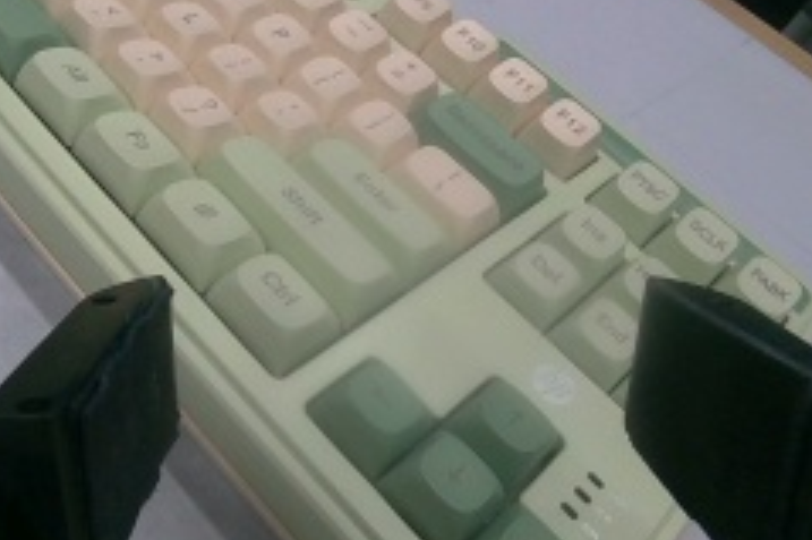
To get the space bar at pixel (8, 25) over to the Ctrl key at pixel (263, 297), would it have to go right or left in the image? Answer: right
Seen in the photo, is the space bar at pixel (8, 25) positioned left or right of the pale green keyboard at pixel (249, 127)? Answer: left
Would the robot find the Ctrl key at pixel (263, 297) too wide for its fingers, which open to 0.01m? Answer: yes
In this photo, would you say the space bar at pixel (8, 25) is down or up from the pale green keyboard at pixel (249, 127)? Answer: up
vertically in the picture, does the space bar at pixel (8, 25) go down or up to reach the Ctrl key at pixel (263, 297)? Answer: down
